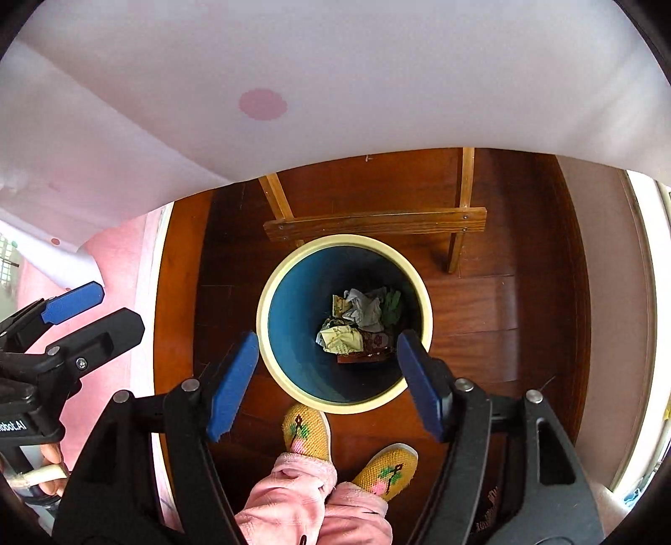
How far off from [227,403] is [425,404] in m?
0.072

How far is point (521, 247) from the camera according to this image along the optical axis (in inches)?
21.02

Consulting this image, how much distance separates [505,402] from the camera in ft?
0.200

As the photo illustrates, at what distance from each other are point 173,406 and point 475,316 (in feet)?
2.037

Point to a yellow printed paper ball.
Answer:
(340, 338)

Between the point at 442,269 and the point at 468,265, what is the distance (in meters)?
0.069

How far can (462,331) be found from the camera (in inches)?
21.05

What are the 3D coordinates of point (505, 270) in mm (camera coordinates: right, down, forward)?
(442, 17, 535)

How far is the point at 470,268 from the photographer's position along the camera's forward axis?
22.11 inches

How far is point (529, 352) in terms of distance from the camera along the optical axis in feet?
1.551

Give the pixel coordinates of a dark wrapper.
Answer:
[372,344]

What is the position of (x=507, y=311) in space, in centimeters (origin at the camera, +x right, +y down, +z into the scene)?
(43.6, 11.6, 51.3)

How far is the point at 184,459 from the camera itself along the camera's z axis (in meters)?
0.048

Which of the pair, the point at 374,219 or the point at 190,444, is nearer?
the point at 190,444

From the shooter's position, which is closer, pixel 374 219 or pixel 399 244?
pixel 374 219

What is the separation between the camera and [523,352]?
477 mm

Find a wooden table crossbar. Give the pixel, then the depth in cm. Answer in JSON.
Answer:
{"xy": [377, 222], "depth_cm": 42.7}

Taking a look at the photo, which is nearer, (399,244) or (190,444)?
(190,444)

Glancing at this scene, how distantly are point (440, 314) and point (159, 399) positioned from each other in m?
0.589

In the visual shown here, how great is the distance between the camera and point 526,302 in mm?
503
